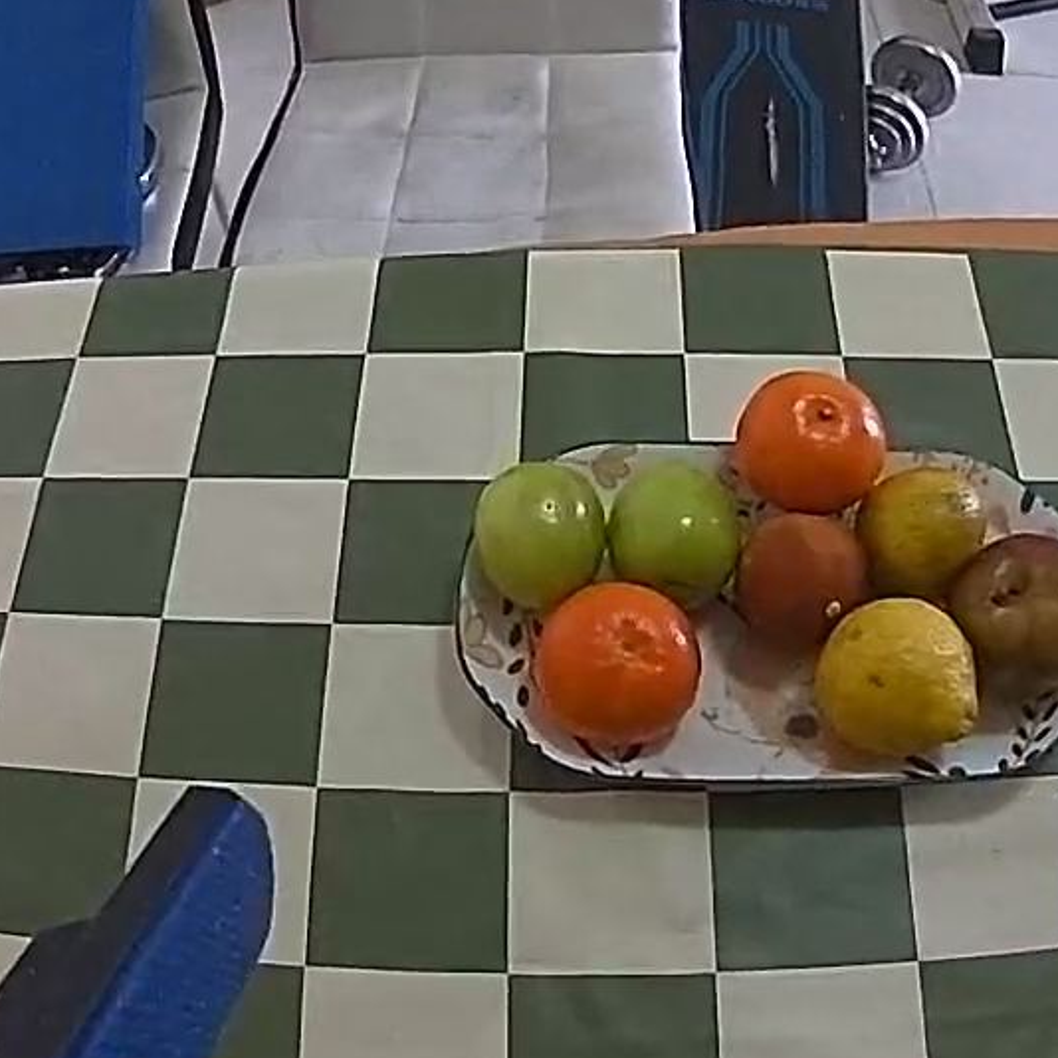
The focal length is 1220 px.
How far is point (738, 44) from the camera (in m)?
1.64
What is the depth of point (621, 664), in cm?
44.4
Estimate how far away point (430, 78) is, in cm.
117.1
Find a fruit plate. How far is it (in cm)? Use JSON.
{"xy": [749, 728], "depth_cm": 48.3}
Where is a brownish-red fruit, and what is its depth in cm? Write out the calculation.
Location: (805, 565)
Opposite edges: (750, 621), (847, 528)
Size in pixels = √((847 − 750)² + (621 − 528)²) = 134 px
Physical size ≈ 5.3 cm
Distance from the camera = focal length × physical size ÷ size in pixels = 1220 × 5.3 ÷ 134 = 48.3 cm
